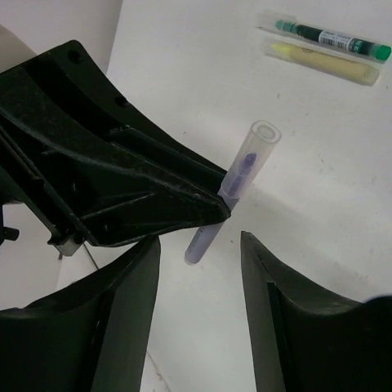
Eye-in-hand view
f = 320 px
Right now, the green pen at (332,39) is one hundred ninety-seven millimetres from the gripper tips.
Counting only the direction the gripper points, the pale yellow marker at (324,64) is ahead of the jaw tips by one hundred sixty-five millimetres.
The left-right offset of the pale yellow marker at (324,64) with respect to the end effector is ninety-seven millimetres right.
